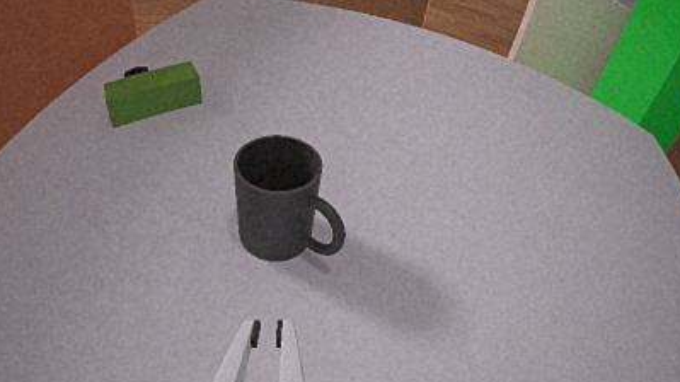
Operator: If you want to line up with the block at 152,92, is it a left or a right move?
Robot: I'd say left.
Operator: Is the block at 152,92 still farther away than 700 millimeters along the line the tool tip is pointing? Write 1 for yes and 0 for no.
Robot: 0
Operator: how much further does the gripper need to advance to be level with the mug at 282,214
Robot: Estimated 5.5 inches.
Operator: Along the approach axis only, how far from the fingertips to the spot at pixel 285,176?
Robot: The spot at pixel 285,176 is 7.9 inches ahead.
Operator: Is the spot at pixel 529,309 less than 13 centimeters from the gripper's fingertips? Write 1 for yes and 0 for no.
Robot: 0
